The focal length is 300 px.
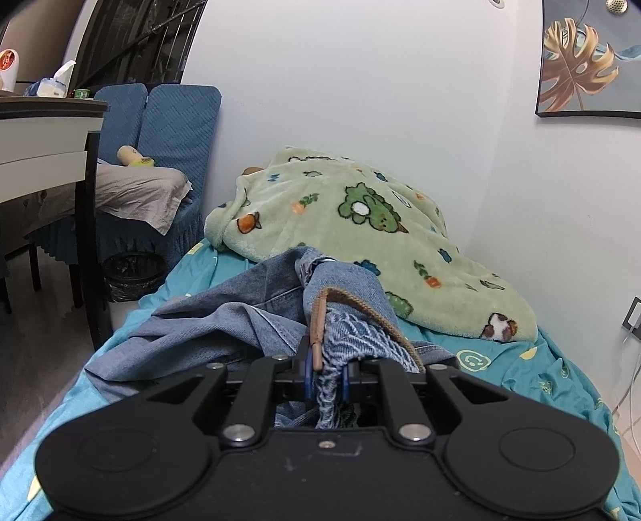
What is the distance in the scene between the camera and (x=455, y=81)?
1.033 meters

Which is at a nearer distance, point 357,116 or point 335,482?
point 335,482

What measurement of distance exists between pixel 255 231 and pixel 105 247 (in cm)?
58.1

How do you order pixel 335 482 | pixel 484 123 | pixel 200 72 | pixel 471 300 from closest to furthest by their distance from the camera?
pixel 335 482 → pixel 471 300 → pixel 200 72 → pixel 484 123

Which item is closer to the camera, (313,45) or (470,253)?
(313,45)

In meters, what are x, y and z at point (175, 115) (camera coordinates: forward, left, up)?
(0.963, 0.614, 0.646)

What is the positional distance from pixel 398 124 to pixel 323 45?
1.551ft

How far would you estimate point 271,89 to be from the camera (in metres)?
1.036

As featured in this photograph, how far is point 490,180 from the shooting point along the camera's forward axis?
119.2cm

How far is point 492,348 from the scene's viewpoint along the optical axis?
0.558m

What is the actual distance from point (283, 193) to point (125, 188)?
1.602ft

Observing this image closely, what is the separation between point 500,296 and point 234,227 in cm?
66.8

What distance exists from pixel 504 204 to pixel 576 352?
2.301 ft

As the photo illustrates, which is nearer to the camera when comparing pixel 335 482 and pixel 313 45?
pixel 335 482

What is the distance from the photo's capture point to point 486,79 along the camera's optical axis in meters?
1.020

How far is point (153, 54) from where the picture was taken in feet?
3.197

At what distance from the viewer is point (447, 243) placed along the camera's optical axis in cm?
85.0

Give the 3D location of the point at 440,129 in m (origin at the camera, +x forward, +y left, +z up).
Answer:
(1.127, -0.494, 0.637)

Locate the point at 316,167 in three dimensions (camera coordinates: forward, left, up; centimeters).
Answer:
(85.9, 3.3, 32.6)

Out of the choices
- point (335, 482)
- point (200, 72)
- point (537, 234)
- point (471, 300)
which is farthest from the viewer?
point (200, 72)

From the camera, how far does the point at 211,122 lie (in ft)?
3.342

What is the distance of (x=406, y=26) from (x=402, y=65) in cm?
21.2

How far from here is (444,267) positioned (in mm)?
723
